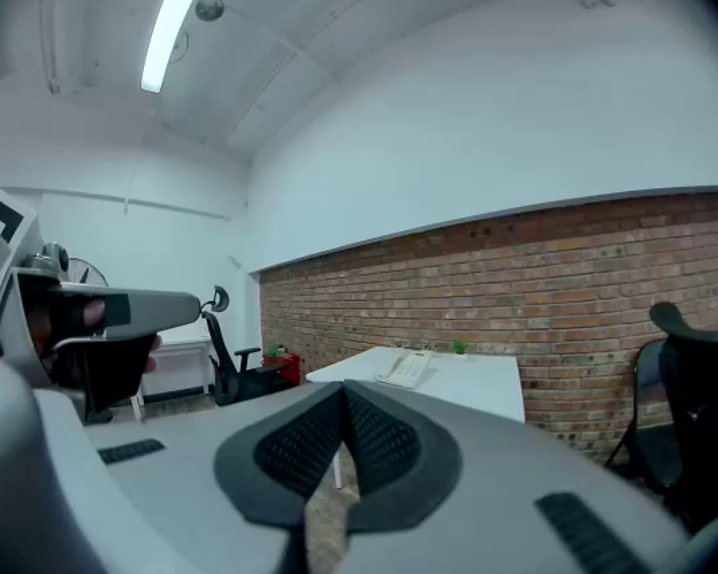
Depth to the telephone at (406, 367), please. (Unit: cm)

76.3

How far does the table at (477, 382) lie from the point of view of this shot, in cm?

65.4

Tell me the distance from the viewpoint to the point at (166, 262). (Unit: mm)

1581

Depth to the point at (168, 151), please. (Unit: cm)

149.8

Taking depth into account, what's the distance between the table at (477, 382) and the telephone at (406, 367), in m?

0.271

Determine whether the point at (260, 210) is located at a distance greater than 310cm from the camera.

No

